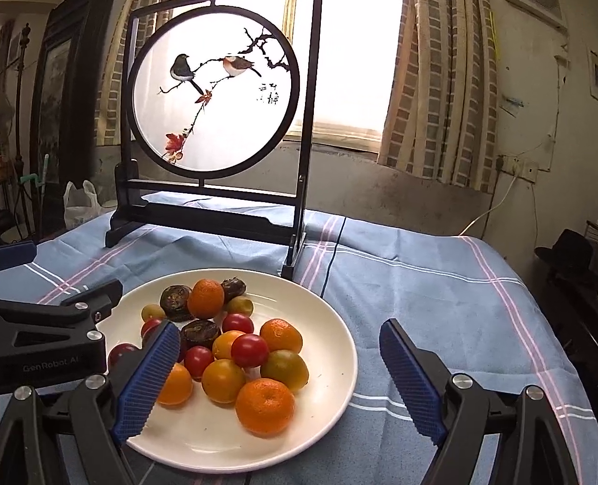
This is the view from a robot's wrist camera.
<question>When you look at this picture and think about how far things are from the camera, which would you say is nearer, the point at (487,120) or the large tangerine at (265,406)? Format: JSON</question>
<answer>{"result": "large tangerine at (265,406)"}</answer>
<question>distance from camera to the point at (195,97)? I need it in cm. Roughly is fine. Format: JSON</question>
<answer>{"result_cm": 39}</answer>
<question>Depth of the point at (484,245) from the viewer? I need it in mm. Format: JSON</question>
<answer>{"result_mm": 594}</answer>
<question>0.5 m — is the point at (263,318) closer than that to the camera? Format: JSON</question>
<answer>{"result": true}</answer>
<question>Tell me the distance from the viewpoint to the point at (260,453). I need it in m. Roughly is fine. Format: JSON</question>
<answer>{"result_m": 0.16}</answer>
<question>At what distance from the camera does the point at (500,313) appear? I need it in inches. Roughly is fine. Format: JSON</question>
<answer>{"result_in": 14}</answer>
